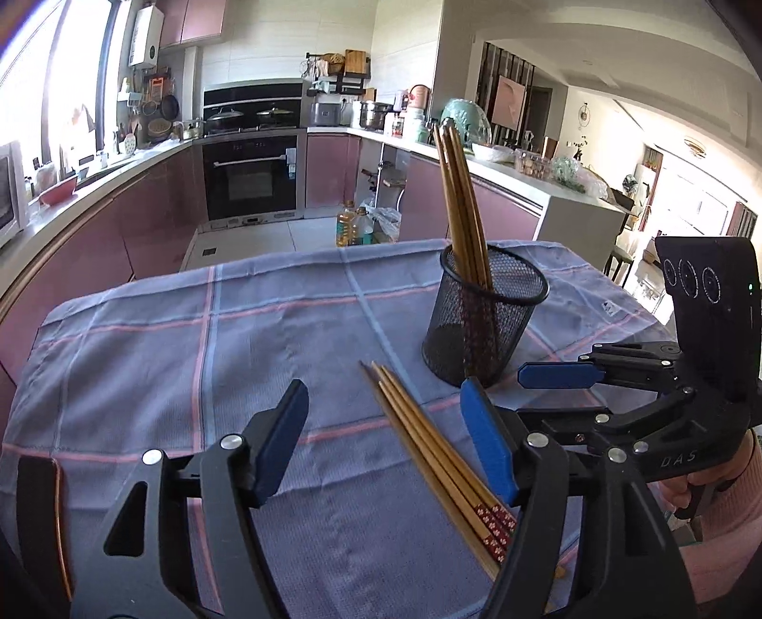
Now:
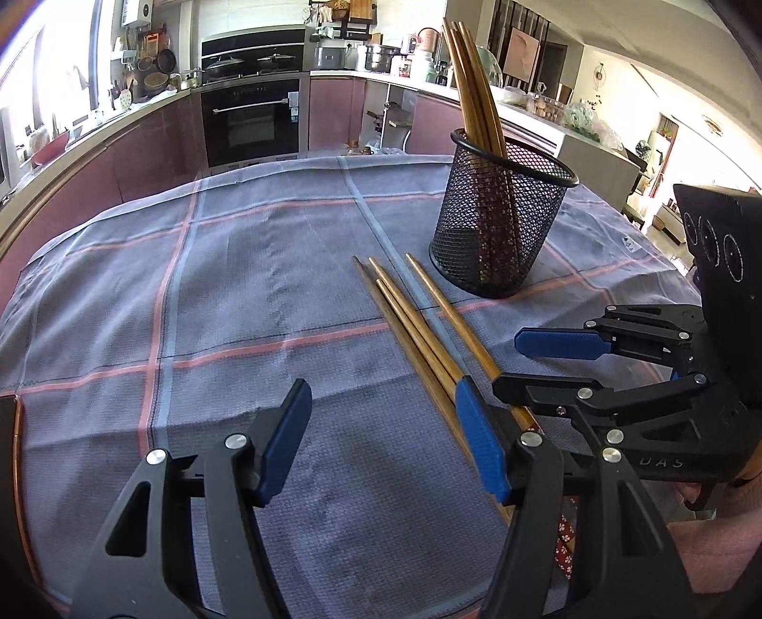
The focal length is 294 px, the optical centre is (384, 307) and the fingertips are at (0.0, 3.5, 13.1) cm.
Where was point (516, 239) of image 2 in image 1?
[495, 340]
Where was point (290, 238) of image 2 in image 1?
[303, 340]
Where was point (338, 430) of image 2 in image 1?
[355, 503]
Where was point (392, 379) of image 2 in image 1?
[393, 464]
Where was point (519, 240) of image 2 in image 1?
[498, 341]
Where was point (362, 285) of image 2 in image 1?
[367, 387]
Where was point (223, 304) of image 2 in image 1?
[252, 401]
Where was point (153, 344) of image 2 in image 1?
[195, 434]
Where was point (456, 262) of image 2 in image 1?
[445, 361]
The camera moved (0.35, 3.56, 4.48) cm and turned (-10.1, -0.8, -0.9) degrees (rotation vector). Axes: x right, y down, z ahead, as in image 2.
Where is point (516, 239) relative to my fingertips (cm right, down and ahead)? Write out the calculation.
Match in image 1: (495, 340)
Lens distortion: too large to triangulate
Depth ≈ 16.6 cm
Right of the camera ≈ 8.2 cm
Down from the camera ≈ -4.3 cm
Offset = (right, down, depth) − fingertips = (8.2, -4.3, 16.6) − (0.0, 3.5, 13.1) = (8.2, -7.8, 3.5) cm
Between the fingers? no
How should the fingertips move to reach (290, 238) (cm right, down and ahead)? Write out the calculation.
Match in image 1: (303, 340)
Lens distortion: too large to triangulate
Depth ≈ 21.3 cm
Right of the camera ≈ -7.2 cm
Down from the camera ≈ -5.3 cm
Offset = (right, down, depth) − fingertips = (-7.2, -5.3, 21.3) − (0.0, 3.5, 13.1) = (-7.2, -8.8, 8.2) cm
Between the fingers? no
